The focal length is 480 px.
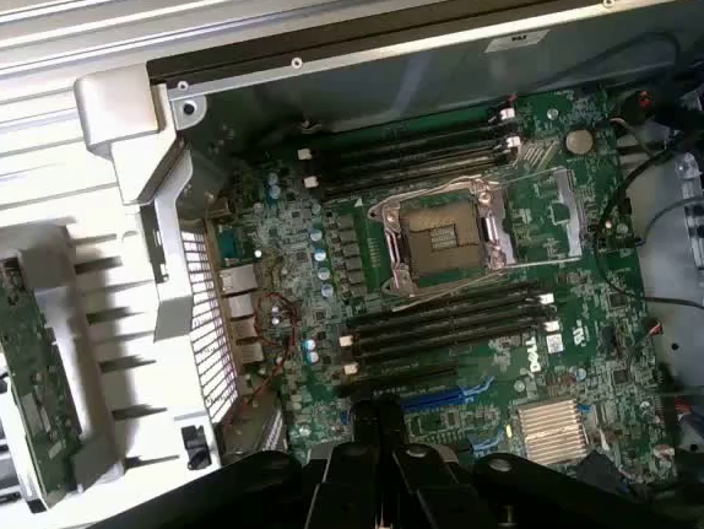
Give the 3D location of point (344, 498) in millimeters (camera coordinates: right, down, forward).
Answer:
(-1, 42, 85)

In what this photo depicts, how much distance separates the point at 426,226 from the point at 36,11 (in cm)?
34.2

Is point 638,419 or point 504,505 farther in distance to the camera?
point 638,419

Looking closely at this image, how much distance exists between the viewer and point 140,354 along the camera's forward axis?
14.68 inches

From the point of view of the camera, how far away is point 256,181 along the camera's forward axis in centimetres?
35.5

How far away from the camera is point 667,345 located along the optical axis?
1.211 feet

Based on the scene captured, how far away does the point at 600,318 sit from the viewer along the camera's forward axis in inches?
14.34

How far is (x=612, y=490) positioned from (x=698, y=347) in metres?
0.137

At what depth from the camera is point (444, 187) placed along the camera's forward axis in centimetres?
35.7

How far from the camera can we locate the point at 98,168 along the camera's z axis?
0.370 m

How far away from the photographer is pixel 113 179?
37.0 centimetres

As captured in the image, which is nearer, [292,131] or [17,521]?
[292,131]

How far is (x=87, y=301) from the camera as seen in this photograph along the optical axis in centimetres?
37.2

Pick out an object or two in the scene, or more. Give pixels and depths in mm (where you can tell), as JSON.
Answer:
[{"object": "ram", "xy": [30, 384], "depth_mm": 305}, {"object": "motherboard", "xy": [563, 232]}]

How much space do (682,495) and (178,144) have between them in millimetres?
423

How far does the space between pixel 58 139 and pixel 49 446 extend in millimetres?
228

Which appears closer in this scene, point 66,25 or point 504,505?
point 504,505

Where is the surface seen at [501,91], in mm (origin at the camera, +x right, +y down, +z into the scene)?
(103, -120, 337)
